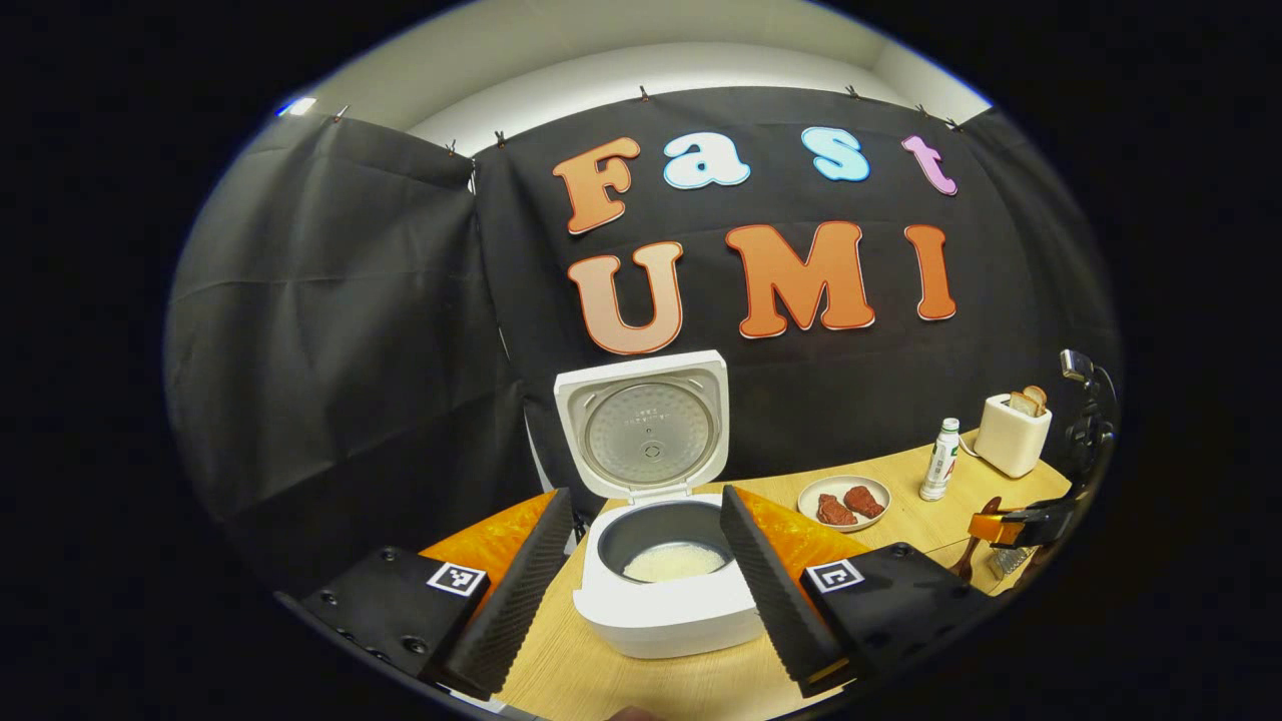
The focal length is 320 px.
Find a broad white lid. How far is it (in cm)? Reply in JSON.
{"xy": [643, 409], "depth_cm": 43.9}
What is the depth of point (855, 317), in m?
0.649
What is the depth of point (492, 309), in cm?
93.9
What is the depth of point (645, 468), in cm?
48.2
